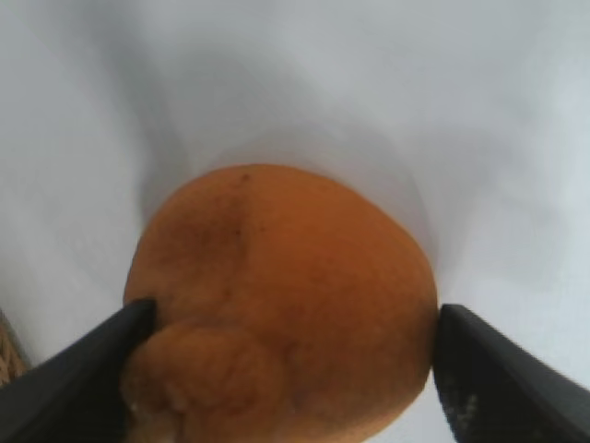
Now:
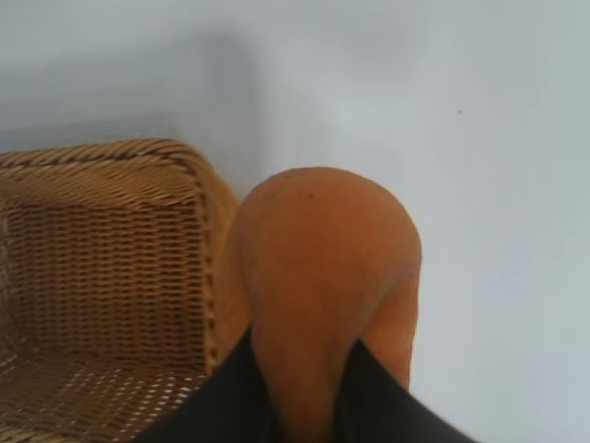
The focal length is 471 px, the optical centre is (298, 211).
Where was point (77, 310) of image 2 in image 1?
out of view
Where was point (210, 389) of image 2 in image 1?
on the gripper
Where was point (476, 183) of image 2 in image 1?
[330, 113]
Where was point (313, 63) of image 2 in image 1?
out of view
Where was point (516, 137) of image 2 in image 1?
out of view
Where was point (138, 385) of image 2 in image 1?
out of view
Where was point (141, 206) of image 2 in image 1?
out of view
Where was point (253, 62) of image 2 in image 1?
out of view
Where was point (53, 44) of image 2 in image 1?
out of view
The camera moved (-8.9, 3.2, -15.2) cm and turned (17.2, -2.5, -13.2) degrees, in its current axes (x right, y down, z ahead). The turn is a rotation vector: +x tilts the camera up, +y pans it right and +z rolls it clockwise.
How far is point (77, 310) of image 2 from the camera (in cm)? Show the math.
Match in image 1: out of view, so can't triangulate
Depth by eye ≈ 37.4 cm
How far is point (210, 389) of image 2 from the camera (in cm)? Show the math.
Match in image 1: it moves with the camera, so can't triangulate
Depth by eye ≈ 7.9 cm
